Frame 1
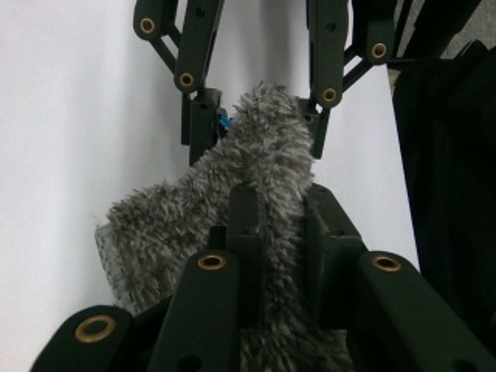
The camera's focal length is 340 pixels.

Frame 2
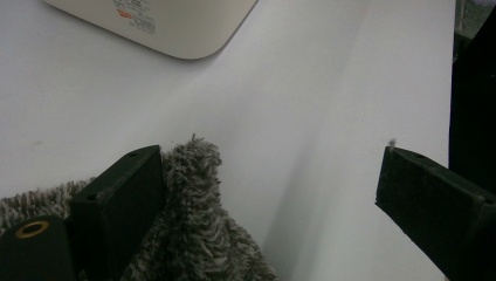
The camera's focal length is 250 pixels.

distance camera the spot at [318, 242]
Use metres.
0.149
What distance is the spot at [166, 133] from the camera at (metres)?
0.169
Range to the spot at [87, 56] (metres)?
0.190
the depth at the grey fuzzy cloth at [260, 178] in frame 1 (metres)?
0.090
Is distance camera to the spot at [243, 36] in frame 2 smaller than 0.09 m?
No
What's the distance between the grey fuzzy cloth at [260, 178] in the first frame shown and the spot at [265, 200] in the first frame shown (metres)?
0.006
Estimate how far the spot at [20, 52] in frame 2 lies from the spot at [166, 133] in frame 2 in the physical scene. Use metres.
0.130
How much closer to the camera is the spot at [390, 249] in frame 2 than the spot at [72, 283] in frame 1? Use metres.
0.023
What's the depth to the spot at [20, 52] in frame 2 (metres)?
0.186
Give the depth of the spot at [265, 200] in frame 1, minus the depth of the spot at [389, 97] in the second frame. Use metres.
-0.114
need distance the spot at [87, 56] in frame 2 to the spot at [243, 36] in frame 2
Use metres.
0.123
